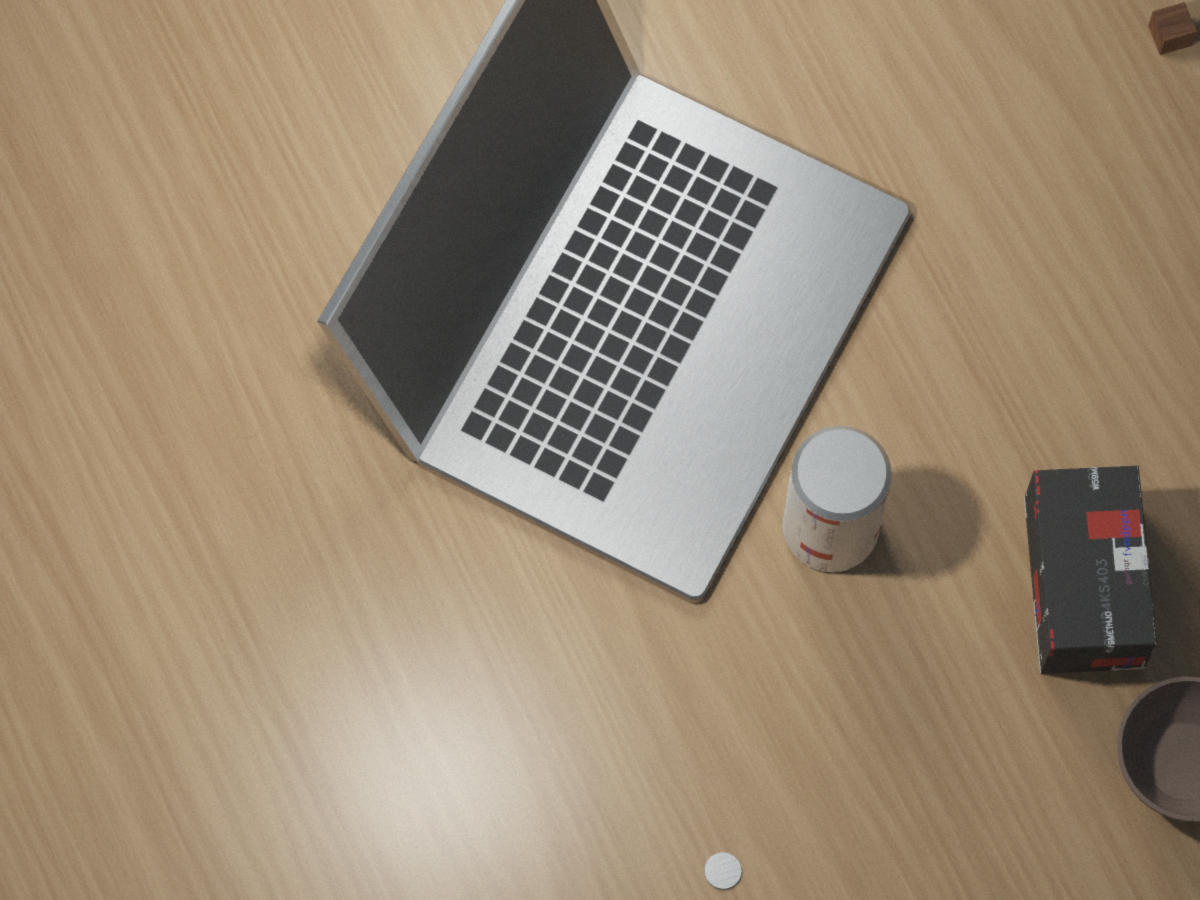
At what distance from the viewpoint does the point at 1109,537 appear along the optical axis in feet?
8.400

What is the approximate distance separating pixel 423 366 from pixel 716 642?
273mm

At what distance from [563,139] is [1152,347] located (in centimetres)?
43.5

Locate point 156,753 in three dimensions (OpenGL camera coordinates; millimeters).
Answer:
(-298, -204, -2573)

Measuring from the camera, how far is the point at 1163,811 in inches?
99.39

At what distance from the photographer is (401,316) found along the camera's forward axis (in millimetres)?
2536

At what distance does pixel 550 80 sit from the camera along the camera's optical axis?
2607mm

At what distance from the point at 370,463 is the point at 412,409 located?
0.066 meters

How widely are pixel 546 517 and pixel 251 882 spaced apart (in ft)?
1.043

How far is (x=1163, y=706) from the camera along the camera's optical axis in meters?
2.571

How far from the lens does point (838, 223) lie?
105.75 inches

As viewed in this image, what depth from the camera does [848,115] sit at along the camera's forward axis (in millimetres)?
2726

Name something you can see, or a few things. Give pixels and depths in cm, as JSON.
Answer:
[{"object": "block", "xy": [1172, 28], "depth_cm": 272.2}, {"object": "can", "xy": [836, 498], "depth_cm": 250.5}]

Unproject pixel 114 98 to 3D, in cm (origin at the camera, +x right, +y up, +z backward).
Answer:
(-34.5, 25.0, -272.8)

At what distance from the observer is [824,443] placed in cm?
251.7
